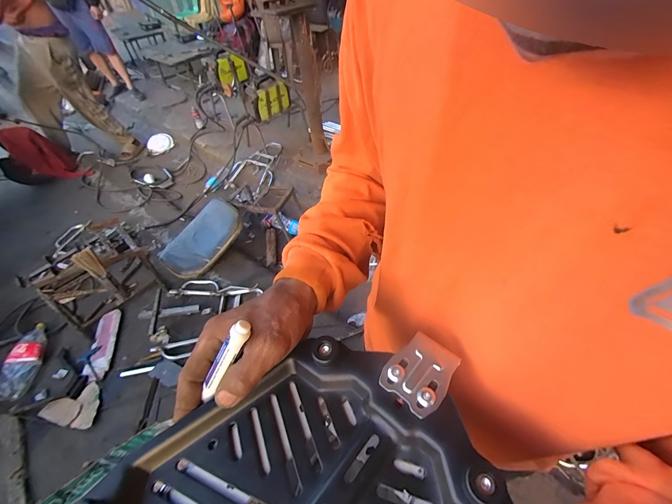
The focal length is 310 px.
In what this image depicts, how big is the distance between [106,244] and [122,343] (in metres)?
0.46

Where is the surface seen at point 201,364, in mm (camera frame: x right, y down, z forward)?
(-110, 92, 254)

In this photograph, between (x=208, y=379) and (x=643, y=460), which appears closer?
(x=643, y=460)

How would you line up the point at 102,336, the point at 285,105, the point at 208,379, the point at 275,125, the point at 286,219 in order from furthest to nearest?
the point at 275,125 > the point at 285,105 > the point at 286,219 > the point at 102,336 > the point at 208,379

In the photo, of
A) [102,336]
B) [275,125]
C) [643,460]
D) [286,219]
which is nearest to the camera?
[643,460]

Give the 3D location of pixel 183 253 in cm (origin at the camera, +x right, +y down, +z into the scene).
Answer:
(-83.7, 1.0, 170.8)

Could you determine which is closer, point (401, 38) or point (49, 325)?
point (401, 38)

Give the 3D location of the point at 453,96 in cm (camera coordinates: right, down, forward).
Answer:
(6.0, -7.9, 15.9)

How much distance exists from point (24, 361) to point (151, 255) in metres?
0.68

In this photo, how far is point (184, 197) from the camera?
2.37 m

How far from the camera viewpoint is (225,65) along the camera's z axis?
241.9 cm

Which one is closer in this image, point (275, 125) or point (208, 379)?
point (208, 379)

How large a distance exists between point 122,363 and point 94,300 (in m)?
0.49

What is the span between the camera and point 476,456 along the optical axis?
0.628 ft

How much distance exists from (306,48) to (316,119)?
40.5 centimetres

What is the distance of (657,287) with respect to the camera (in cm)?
13.6

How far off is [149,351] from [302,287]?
137.8 cm

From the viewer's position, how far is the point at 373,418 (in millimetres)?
229

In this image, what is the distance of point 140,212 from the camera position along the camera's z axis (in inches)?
85.41

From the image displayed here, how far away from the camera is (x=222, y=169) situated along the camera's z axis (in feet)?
7.94

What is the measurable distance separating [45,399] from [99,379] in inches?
7.36

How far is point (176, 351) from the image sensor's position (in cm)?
133.8

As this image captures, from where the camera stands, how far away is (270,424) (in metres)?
0.24
